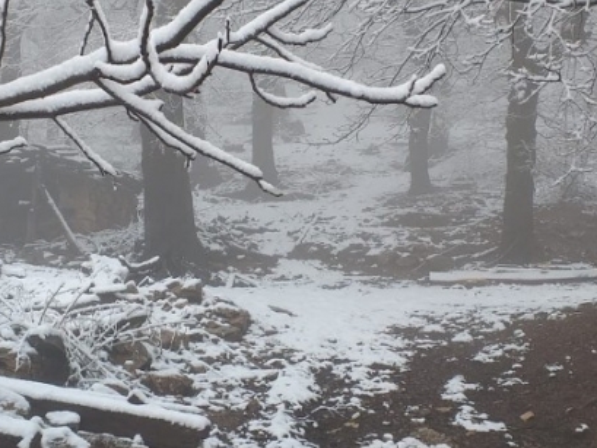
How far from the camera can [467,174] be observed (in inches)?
878

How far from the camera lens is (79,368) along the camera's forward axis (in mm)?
4914

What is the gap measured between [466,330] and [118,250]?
26.5ft

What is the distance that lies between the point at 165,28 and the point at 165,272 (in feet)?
31.5

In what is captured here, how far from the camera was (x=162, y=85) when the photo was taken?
5.10 feet

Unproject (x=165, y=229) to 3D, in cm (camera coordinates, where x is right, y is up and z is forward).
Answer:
(-234, -10, 1160)

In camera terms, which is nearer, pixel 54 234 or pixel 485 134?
pixel 54 234

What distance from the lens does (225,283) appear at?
36.7ft

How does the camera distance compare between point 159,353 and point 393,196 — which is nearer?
point 159,353

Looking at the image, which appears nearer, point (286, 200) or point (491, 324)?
point (491, 324)

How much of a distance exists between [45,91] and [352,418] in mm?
4261

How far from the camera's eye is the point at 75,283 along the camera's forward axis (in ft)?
22.2

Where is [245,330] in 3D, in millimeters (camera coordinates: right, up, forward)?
(-589, -1182, 7380)

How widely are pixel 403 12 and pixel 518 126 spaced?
881 centimetres

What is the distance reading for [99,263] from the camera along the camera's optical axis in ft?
25.3

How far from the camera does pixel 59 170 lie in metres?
16.3

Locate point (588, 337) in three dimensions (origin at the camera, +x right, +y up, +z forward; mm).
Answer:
(2819, -1105, 6608)

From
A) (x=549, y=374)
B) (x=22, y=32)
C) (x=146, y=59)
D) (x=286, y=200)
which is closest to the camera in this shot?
(x=146, y=59)

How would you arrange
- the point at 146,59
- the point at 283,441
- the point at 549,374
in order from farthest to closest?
the point at 549,374, the point at 283,441, the point at 146,59

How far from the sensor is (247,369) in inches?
246

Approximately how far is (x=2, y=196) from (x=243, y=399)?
1305cm

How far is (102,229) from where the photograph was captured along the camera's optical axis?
53.2 ft

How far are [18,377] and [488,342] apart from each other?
4795mm
